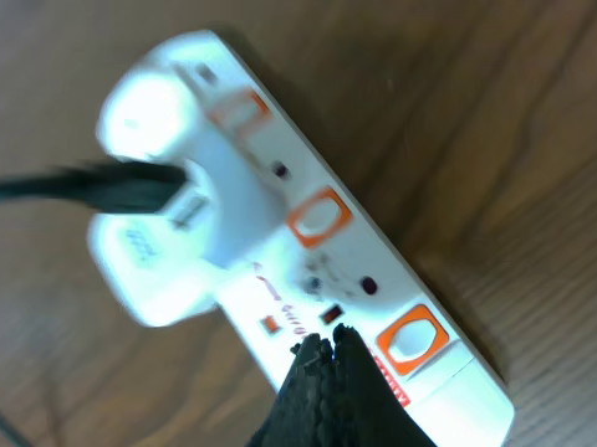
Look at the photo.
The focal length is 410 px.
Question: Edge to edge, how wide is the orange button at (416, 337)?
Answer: 21mm or so.

